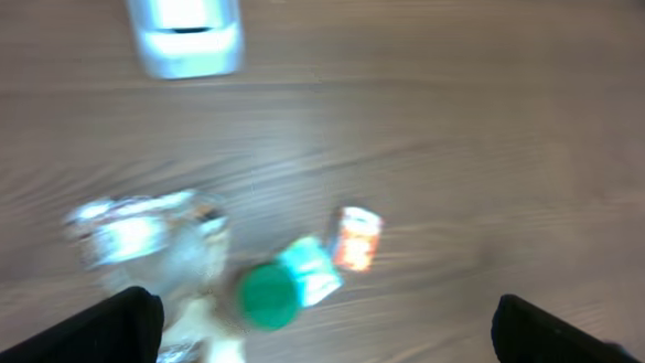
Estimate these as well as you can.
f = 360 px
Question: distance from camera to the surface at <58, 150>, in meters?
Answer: 0.40 meters

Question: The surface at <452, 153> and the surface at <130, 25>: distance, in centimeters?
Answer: 47 centimeters

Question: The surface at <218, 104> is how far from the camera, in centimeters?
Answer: 46 centimeters

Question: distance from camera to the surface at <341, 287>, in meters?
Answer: 0.47 meters

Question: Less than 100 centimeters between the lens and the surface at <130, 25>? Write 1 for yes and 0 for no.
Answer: 1

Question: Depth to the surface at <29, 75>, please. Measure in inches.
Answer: 16 inches

